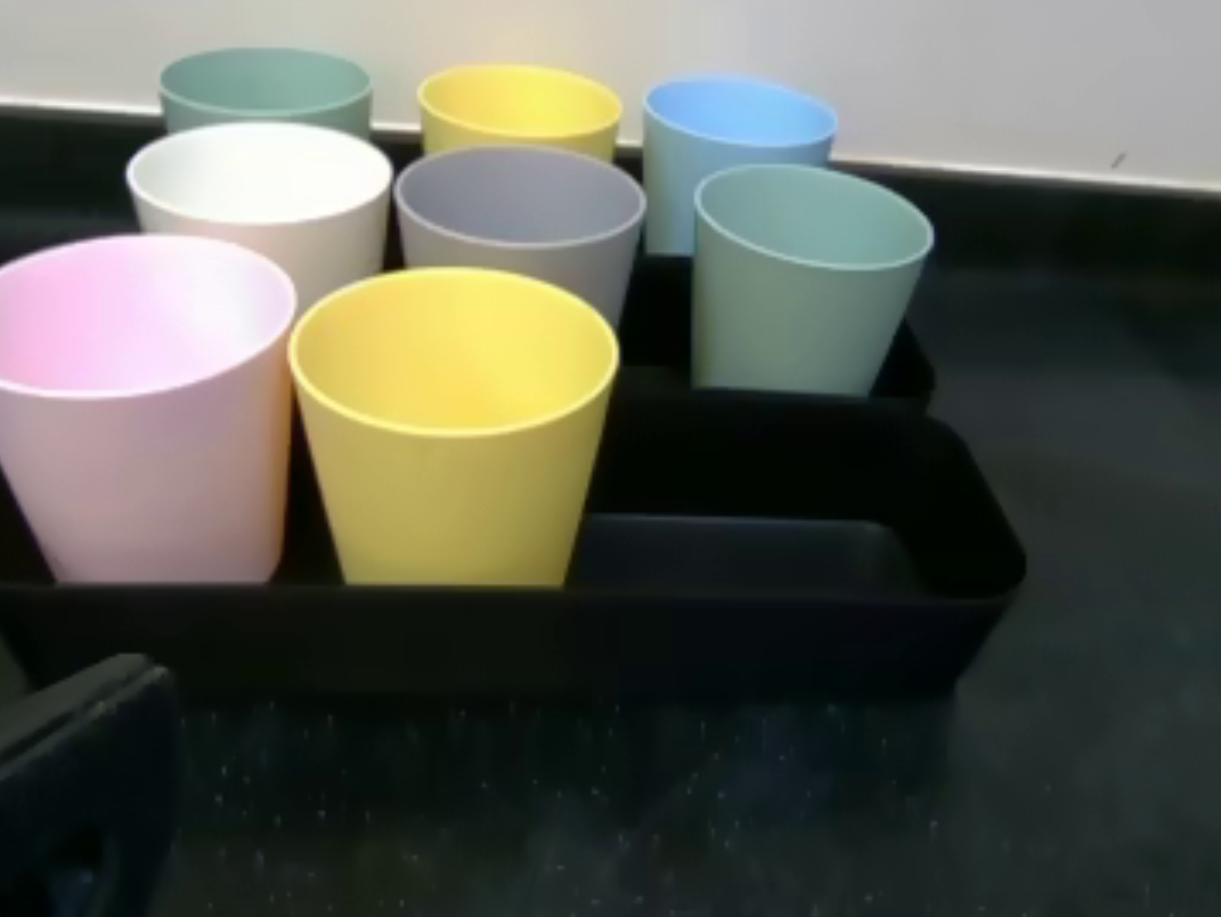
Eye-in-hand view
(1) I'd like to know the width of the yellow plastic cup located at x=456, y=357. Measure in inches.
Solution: 2.7in.
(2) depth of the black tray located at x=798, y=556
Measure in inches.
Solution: 13.8in.
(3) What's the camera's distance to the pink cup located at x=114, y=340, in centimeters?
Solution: 30.0cm.
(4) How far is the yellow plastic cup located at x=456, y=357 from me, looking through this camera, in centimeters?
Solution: 31.4cm.
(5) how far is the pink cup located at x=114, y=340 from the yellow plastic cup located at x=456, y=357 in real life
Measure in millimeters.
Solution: 92mm.
